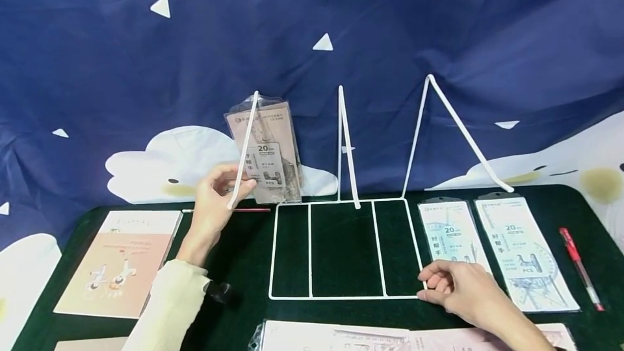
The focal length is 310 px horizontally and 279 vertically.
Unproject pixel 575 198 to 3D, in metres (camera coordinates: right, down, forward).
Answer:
(0.492, 0.049, 0.598)

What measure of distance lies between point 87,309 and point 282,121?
50.5 centimetres

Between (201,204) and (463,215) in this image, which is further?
(463,215)

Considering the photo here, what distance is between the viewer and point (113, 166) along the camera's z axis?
0.554 meters

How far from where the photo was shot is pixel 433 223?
0.575m

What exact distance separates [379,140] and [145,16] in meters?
0.356

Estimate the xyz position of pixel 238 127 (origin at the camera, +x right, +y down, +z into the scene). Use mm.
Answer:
(-103, -74, 440)

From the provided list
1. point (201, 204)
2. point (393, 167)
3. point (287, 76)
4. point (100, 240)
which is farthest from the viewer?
point (100, 240)

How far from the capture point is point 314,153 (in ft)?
1.771

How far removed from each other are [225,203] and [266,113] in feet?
0.548

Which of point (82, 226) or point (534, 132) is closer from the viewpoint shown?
point (534, 132)

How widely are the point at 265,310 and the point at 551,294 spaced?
44.5 cm

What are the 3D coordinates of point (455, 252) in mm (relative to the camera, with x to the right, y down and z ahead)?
(244, 146, 527)

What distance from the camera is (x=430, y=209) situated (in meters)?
0.600

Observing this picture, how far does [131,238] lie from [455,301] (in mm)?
607

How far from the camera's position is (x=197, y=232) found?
1.470 feet

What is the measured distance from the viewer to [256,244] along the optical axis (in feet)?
1.921

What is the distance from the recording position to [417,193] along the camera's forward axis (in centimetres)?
63.1

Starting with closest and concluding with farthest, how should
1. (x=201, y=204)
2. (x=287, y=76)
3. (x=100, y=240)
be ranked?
(x=287, y=76), (x=201, y=204), (x=100, y=240)

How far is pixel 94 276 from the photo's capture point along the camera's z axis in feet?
1.874

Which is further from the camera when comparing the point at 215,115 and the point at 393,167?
the point at 393,167

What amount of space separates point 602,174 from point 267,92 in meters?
0.593

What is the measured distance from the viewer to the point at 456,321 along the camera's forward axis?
1.506 ft
